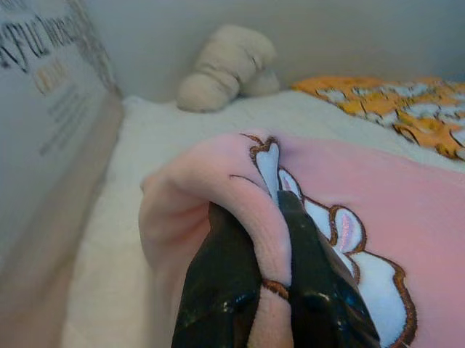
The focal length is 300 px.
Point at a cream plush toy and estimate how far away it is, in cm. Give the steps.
Pixel: (231, 68)
Edge pixels: (213, 34), (232, 98)
Apparent span = sqrt((232 - 213)^2 + (98 - 34)^2) = 67 px
Real span ≈ 24.3 cm
Distance = focal length * real span / apparent span = 300 * 24.3 / 67 = 108.8 cm
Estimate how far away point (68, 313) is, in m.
0.355
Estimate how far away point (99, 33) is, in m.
1.047
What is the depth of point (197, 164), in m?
0.081
